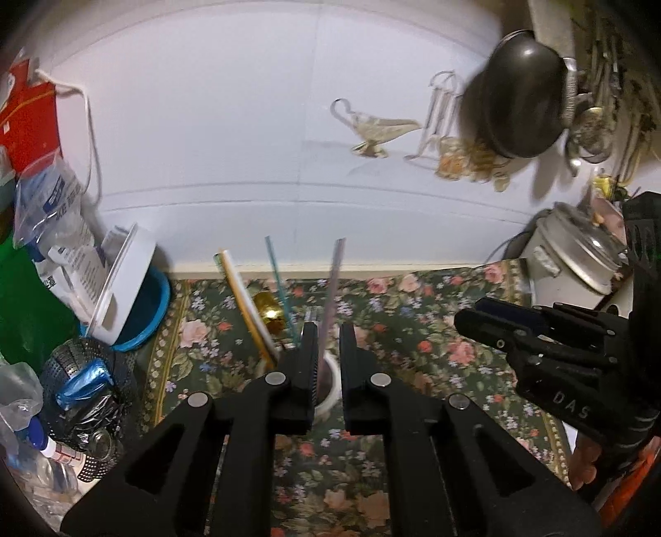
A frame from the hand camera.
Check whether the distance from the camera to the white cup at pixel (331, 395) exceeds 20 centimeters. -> yes
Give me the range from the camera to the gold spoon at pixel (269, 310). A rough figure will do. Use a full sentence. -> The z-distance from the camera to the gold spoon at pixel (269, 310) is 27 centimeters.
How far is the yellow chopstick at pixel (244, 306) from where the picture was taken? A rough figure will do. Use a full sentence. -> The yellow chopstick at pixel (244, 306) sits 24 centimeters from the camera.
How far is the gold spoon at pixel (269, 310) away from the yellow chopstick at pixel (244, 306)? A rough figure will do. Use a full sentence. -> distance from the gold spoon at pixel (269, 310) to the yellow chopstick at pixel (244, 306) is roughly 4 centimeters
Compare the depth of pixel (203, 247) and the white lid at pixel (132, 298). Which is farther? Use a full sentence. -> Between pixel (203, 247) and the white lid at pixel (132, 298), the one lying at greater depth is pixel (203, 247).
